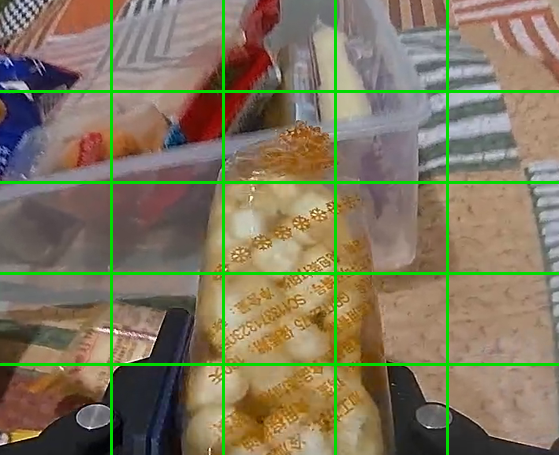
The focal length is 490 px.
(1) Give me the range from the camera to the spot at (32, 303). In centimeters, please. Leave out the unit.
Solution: 21.5
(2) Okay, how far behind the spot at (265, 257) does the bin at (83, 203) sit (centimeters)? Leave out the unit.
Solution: 7.0
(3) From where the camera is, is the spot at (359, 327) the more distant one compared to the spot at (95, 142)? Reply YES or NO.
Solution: NO
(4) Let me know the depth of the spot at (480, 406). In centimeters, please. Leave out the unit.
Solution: 14.4
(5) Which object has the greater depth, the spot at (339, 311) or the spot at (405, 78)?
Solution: spot at (405, 78)
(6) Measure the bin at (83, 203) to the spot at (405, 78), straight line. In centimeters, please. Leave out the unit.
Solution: 11.8
